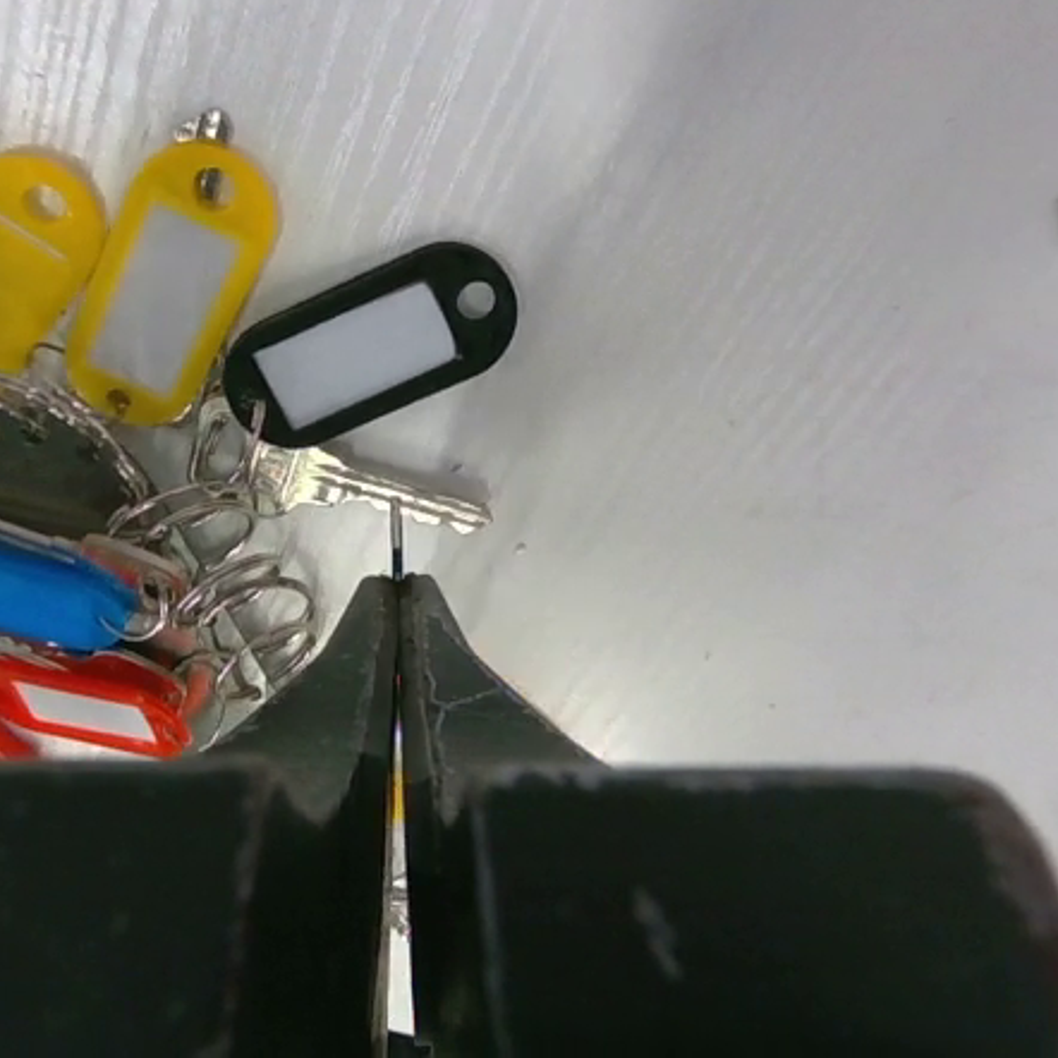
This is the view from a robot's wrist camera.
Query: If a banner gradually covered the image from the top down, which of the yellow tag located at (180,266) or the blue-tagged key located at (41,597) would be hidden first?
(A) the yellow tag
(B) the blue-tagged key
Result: A
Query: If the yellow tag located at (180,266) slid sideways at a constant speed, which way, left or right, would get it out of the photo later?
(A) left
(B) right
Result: B
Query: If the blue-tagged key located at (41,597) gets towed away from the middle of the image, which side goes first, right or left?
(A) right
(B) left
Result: B
